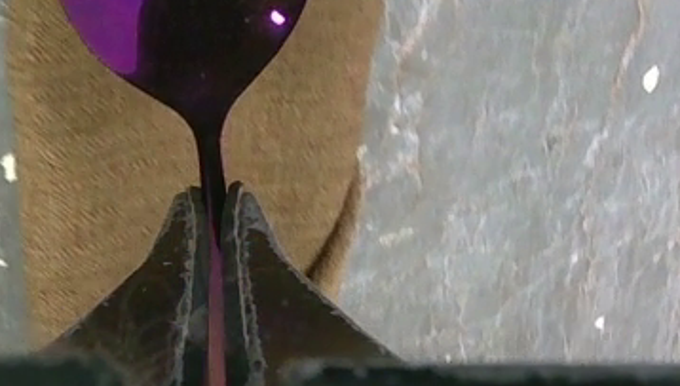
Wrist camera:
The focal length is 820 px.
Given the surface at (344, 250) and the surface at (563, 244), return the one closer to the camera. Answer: The surface at (344, 250) is closest.
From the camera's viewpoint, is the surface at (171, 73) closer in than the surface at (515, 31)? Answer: Yes
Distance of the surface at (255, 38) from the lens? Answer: It's 11.5 centimetres away.
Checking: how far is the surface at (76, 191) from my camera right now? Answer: Its depth is about 17.7 centimetres.
